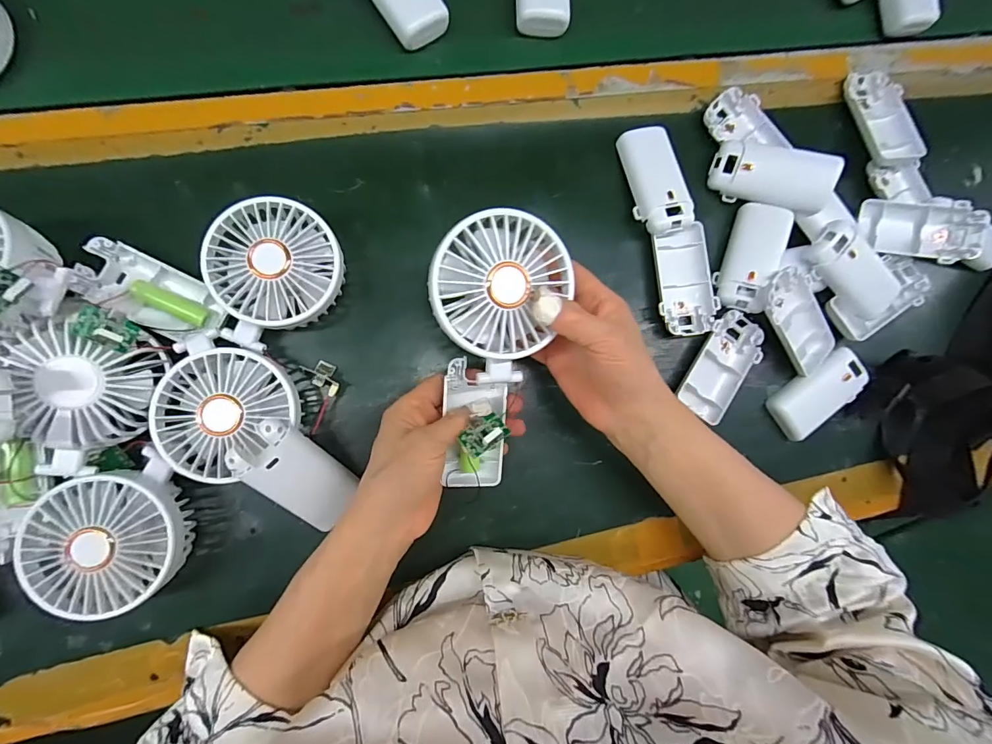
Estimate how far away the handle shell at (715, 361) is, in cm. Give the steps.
Edge pixels: (750, 321), (692, 411)
True size ≈ 9.1 cm
Apparent size = √((750 - 692)² + (411 - 321)²) = 107 px
Focal length ≈ 440 px
Depth = focal length × true size / apparent size = 440 × 9.1 / 107 = 37.4 cm
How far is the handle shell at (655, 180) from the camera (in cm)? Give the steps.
Edge pixels: (639, 127), (670, 232)
True size ≈ 9.2 cm
Apparent size = √((670 - 639)² + (232 - 127)²) = 109 px
Depth = focal length × true size / apparent size = 440 × 9.2 / 109 = 37.1 cm
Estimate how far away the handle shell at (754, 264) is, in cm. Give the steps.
Edge pixels: (770, 205), (735, 309)
True size ≈ 9.3 cm
Apparent size = √((770 - 735)² + (309 - 205)²) = 110 px
Depth = focal length × true size / apparent size = 440 × 9.3 / 110 = 37.2 cm
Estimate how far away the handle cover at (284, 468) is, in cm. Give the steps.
Edge pixels: (232, 448), (341, 516)
True size ≈ 8.7 cm
Apparent size = √((341 - 232)² + (516 - 448)²) = 128 px
Depth = focal length × true size / apparent size = 440 × 8.7 / 128 = 29.9 cm
